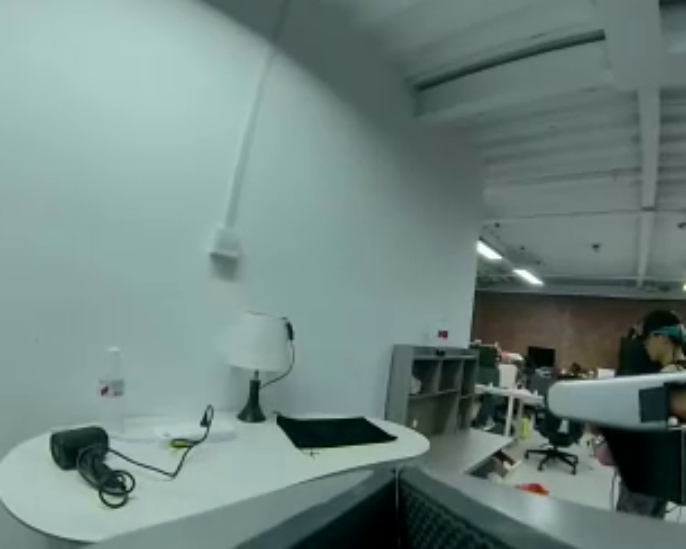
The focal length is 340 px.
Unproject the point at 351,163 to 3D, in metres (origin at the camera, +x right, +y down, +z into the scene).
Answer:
(0.035, -0.526, 1.574)

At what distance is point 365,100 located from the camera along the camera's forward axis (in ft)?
5.384

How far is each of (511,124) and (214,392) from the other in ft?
7.968

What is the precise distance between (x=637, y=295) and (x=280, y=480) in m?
5.976

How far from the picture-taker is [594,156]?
7.094ft

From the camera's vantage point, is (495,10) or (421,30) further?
(421,30)

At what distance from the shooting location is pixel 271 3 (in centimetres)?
123.8

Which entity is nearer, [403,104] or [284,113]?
[284,113]

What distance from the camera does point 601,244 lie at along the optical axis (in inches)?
147.68

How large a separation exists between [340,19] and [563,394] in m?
1.902

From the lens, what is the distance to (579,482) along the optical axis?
250.8 cm

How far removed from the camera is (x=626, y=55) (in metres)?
1.007

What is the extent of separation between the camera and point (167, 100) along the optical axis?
3.286 feet

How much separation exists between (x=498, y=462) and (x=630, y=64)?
2307 millimetres

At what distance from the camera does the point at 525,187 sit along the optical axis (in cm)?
294.0

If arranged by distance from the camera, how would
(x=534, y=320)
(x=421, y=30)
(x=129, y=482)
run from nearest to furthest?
(x=129, y=482) < (x=421, y=30) < (x=534, y=320)

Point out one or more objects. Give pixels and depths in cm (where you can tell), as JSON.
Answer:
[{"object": "desk", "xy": [214, 489], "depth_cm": 60.7}, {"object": "hair dryer", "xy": [79, 442]}]

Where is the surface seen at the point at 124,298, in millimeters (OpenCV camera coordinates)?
(-640, 59, 929)
